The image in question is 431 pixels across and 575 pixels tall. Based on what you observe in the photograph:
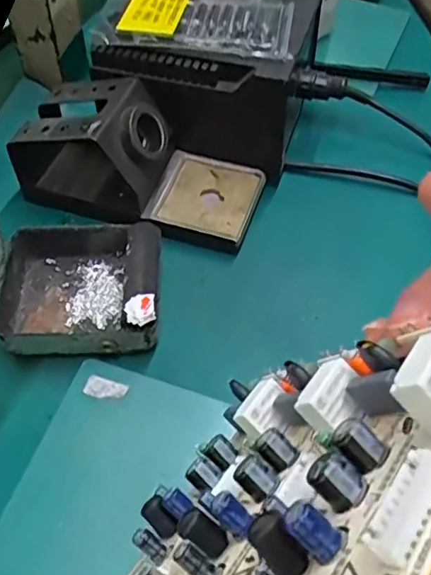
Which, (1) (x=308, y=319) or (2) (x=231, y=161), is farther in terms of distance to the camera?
(2) (x=231, y=161)

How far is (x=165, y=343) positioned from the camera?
0.328 meters

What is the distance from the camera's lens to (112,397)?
0.305 metres

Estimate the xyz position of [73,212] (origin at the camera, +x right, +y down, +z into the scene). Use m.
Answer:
(-0.101, -0.054, 0.392)

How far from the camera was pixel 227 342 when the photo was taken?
12.99 inches

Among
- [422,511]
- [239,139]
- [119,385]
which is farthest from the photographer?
[239,139]

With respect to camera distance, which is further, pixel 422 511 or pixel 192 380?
pixel 192 380

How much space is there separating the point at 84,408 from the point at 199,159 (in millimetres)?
197

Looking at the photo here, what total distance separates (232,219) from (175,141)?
3.12 inches

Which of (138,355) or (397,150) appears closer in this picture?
(138,355)

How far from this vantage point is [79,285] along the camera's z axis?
353mm

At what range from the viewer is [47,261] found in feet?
1.191

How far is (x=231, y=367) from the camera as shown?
1.060ft

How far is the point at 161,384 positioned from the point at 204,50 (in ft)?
0.708

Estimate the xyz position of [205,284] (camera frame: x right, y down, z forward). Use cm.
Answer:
(-0.6, -0.2, 35.4)

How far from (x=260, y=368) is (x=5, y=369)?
0.485 ft

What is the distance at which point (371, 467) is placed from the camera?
0.139 m

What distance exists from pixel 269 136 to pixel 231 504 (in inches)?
10.58

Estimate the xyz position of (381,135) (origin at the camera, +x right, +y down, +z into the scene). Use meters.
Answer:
(0.130, -0.119, 0.429)

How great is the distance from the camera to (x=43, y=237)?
0.353 m

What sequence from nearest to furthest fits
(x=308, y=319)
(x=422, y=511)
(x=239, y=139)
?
(x=422, y=511) → (x=308, y=319) → (x=239, y=139)

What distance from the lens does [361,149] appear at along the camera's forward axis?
439 millimetres

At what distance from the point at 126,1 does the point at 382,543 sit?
36.8 centimetres
